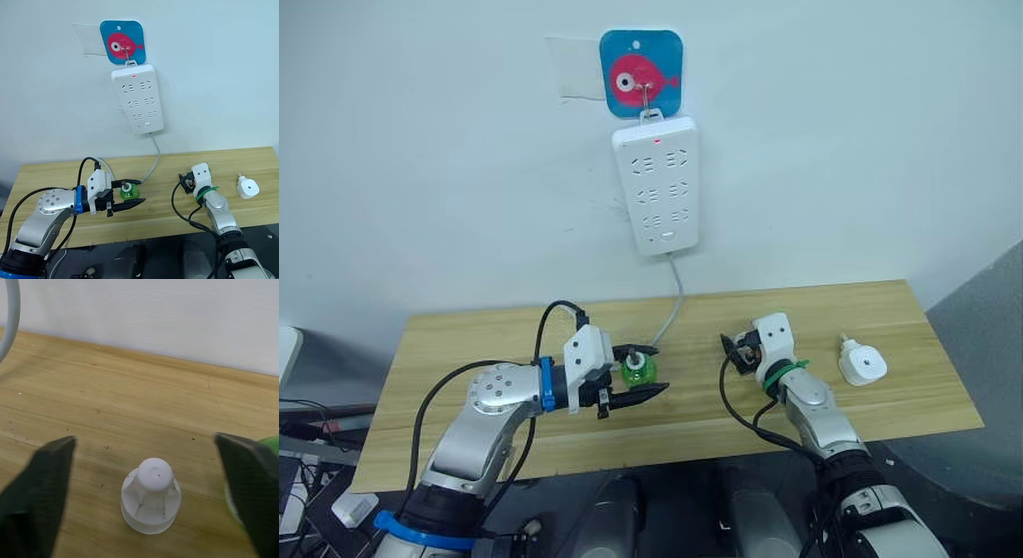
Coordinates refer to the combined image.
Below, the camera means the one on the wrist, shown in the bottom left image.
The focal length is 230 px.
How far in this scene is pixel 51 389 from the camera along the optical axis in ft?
0.496

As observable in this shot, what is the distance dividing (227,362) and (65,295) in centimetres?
14.4

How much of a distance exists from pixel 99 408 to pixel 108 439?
0.079ft

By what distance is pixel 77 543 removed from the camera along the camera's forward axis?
96 millimetres

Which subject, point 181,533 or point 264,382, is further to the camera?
point 264,382

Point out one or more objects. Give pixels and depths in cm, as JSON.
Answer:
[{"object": "small white domed plastic cap", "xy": [150, 495], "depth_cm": 9.0}]

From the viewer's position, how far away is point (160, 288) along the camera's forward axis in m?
0.159

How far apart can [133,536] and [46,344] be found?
0.158 m

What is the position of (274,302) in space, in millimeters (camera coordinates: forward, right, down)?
(147, 85, -74)

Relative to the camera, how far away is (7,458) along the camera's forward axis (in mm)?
118

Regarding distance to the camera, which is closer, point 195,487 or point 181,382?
point 195,487

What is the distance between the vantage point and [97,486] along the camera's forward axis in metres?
0.111

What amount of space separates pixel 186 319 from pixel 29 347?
0.413 feet

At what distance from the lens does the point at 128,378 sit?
0.529ft

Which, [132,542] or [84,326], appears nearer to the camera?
[132,542]

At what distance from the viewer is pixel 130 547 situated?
97 mm

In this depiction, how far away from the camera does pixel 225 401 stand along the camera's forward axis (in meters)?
0.153

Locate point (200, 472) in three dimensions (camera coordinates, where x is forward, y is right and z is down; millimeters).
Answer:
(118, 31, 28)
